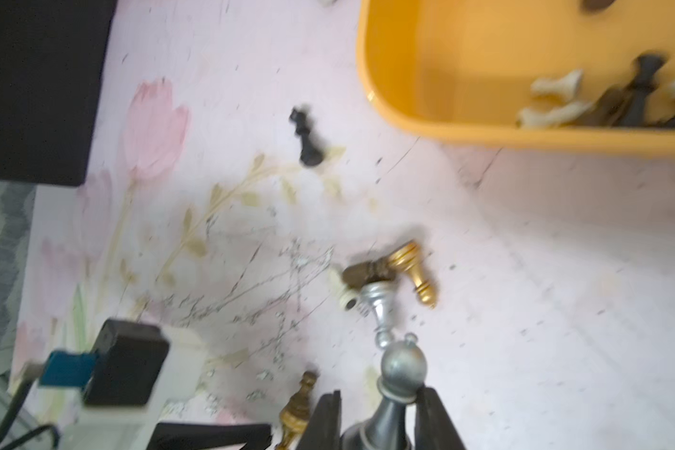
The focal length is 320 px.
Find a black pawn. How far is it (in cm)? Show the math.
Position in the image: (312, 157)
Edges: (292, 111), (315, 165)
Size in the image = √((315 − 292)² + (165 − 111)²) = 59 px
Physical size ≈ 4.5 cm
Depth = focal length × physical size ÷ size in the image = 320 × 4.5 ÷ 59 = 24.4 cm
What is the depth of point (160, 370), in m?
0.160
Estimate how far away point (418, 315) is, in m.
0.217
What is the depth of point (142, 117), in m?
0.359
